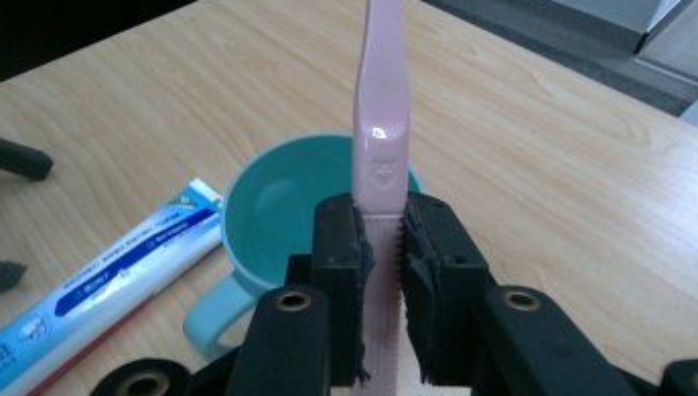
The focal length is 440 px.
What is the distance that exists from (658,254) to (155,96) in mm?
413

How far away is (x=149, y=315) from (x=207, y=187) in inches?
3.82

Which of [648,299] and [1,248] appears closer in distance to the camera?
[648,299]

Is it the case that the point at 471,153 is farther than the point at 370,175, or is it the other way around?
the point at 471,153

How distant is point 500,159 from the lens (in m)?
0.337

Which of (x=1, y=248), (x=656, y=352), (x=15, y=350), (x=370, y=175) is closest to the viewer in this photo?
(x=370, y=175)

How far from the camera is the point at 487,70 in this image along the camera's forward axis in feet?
1.340

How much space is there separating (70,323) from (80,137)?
0.645 ft

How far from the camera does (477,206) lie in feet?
1.013

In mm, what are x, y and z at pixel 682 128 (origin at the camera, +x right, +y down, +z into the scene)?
(264, -55, 352)

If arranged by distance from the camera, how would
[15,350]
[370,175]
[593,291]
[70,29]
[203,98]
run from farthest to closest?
[70,29]
[203,98]
[593,291]
[15,350]
[370,175]

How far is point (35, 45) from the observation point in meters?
0.597

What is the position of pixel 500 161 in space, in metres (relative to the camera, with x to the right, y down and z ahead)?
(0.114, -0.027, 0.335)

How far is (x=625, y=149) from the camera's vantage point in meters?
0.341

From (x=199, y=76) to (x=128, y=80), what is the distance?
0.225 ft

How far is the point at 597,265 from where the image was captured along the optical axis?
0.277m

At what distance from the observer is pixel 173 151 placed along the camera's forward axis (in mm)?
353

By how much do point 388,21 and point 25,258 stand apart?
1.026 feet

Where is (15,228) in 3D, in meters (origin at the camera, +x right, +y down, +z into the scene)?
(-0.240, 0.022, 0.310)

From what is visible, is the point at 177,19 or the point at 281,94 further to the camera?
the point at 177,19

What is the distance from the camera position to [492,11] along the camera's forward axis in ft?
5.345

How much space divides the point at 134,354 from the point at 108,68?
0.307 meters

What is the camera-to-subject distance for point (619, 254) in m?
0.282
